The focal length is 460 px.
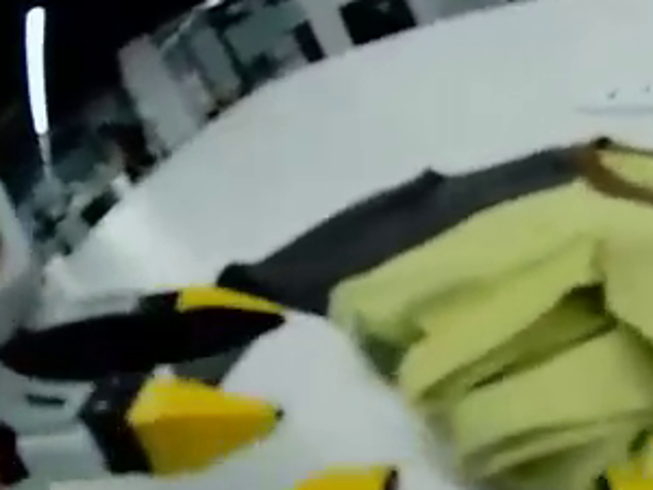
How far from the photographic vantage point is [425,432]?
0.193 metres

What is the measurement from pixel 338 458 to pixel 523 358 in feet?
0.360

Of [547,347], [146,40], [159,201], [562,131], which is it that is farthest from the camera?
[146,40]

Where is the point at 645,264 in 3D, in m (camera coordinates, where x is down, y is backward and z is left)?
(0.007, -0.127, -0.107)

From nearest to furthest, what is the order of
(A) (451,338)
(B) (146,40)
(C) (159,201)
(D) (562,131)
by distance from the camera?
1. (A) (451,338)
2. (D) (562,131)
3. (C) (159,201)
4. (B) (146,40)

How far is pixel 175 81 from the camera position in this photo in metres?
5.152

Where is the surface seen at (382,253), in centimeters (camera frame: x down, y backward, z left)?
(0.6, -31.7, -3.9)

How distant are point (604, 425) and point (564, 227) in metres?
0.150

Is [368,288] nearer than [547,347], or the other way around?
[547,347]

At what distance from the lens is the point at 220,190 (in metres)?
0.726

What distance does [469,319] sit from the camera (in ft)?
0.572

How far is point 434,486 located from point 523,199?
0.630 ft

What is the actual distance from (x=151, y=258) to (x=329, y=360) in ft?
1.584

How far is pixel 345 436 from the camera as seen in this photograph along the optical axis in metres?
0.218

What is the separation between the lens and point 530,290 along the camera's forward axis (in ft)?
0.535

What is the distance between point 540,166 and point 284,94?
1049mm

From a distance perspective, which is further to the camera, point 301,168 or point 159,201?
point 159,201

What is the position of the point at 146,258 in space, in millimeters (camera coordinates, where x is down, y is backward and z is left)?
(18, -680, 286)

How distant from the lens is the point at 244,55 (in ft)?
16.948

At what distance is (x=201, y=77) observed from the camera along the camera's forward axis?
205.24 inches

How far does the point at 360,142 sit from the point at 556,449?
472 millimetres

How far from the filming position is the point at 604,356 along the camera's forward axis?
129mm

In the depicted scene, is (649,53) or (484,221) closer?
(484,221)
